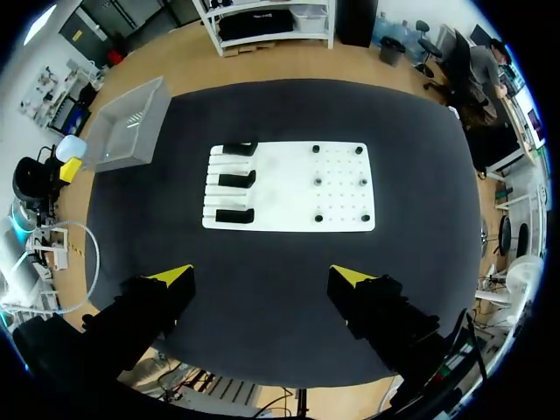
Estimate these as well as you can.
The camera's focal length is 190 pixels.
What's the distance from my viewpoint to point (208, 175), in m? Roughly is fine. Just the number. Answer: 0.33
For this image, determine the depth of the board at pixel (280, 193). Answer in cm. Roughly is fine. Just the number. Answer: 31
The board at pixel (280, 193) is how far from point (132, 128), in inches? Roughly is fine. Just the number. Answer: 20
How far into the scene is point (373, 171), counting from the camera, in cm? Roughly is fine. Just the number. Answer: 29
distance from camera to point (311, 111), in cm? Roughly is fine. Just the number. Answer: 33
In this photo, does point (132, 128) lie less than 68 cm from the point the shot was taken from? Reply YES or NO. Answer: YES
